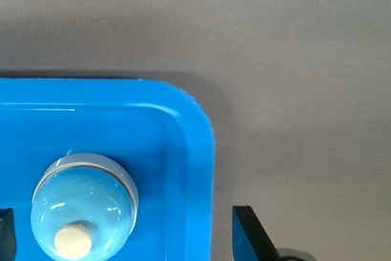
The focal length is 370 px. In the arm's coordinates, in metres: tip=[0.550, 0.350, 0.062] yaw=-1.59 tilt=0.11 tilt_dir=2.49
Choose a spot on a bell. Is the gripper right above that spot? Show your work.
Bell: at (85, 209)
Spot straight below the gripper: (135, 155)
Gap right in the image ≈ -0.025 m
Gap up in the image ≈ -0.017 m
Image right, in the arm's axes = (cos(yaw), sin(yaw)) = (cos(-1.59), sin(-1.59)) = (-0.019, -1.000)
Image up, in the arm's axes = (-sin(yaw), cos(yaw)) = (1.000, -0.019)
Move = gap right · image right + gap up · image up = -0.025 · (-0.019, -1.000) + (-0.017) · (1.000, -0.019) = (-0.017, 0.025) m
New position = tip + move = (0.550, 0.350) + (-0.017, 0.025) = (0.533, 0.375) m
Distance to move = √((-0.017)² + 0.025²) = 0.030 m
Lined up (within 0.02 m)? 0.030 ≥ 0.02, so no
